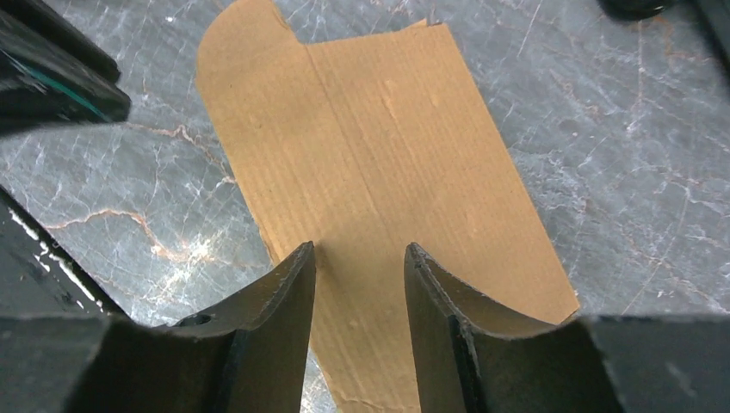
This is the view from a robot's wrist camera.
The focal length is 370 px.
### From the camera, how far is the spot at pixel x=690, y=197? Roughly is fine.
It's 0.25 meters away.

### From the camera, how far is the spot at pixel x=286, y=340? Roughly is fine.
It's 0.09 meters away.

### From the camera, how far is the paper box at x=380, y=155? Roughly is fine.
It's 0.17 meters away.

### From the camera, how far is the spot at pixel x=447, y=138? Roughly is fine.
It's 0.18 meters away.

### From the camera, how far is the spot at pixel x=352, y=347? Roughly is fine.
It's 0.15 meters away.

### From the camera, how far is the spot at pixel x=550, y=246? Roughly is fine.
It's 0.20 meters away.

